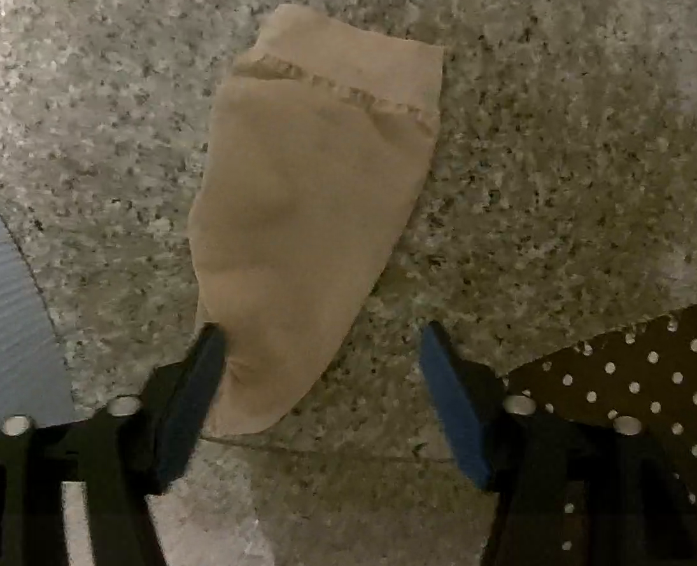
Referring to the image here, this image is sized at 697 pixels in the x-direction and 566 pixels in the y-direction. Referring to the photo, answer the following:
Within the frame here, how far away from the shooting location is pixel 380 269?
13.5cm

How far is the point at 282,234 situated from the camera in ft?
0.429

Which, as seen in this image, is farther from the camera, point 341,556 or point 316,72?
point 341,556

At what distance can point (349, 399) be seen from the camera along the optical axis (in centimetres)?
15.2

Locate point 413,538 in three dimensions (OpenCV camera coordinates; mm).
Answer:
(37, 141, 179)

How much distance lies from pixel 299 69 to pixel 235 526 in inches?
8.62

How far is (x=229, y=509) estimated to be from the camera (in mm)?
173

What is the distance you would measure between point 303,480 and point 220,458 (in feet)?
0.129

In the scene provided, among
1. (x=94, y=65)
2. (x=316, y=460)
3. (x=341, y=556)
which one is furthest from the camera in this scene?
(x=341, y=556)

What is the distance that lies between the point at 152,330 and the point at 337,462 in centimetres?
9.7

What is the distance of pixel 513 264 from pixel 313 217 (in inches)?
2.94

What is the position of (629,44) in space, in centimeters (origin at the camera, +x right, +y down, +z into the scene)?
(12.3, -9.4, 11.2)

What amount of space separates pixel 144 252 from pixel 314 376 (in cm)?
8.1

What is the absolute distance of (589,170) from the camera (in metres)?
0.126

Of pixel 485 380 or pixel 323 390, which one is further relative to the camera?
pixel 323 390

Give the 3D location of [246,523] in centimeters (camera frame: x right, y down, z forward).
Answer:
(-5.1, 13.0, 17.6)

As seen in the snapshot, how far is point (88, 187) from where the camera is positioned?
0.130 meters

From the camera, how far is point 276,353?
0.467 ft

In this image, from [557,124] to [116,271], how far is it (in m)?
0.181

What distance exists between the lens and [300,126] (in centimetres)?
12.1

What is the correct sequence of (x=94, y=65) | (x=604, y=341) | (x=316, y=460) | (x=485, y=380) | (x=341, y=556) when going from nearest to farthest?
(x=485, y=380) → (x=94, y=65) → (x=604, y=341) → (x=316, y=460) → (x=341, y=556)

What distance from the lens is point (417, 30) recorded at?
0.114 metres
